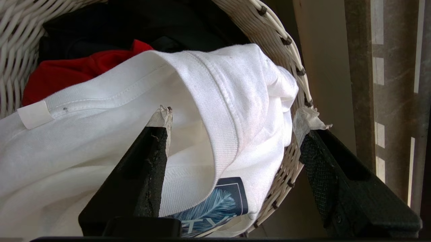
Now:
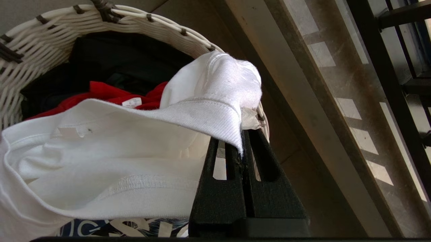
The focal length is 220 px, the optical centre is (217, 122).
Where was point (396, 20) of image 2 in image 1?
out of view
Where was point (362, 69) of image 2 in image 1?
[414, 101]
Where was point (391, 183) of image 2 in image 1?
hidden
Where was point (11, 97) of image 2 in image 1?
[31, 29]
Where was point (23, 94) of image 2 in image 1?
[44, 29]
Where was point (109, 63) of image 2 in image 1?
[160, 21]
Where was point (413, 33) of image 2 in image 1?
out of view
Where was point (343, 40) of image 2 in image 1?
[411, 65]
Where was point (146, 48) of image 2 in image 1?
[206, 15]
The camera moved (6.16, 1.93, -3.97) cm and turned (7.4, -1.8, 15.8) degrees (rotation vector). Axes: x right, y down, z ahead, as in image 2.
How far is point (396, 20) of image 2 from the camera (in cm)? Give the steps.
Same point in image 1: out of view, so can't triangulate
Depth by eye ≈ 31.8 cm
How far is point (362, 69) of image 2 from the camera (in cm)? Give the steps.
Same point in image 1: (414, 101)
Lens distortion: small
Without the rotation = (414, 101) rotated by (-7.4, 1.8, -15.8) degrees = (413, 75)
Shift in x = 413 - 362 = 51 px
Pixels from centre = 413 - 217 = 196 px
Depth = (focal length × move right - pixels from centre × move ahead) / shift = (220 × 6.16 - 196 × (-3.97)) / 51 = (1355.2 - (-778.12)) / 51 = 2133.32 / 51 = 41.8 cm
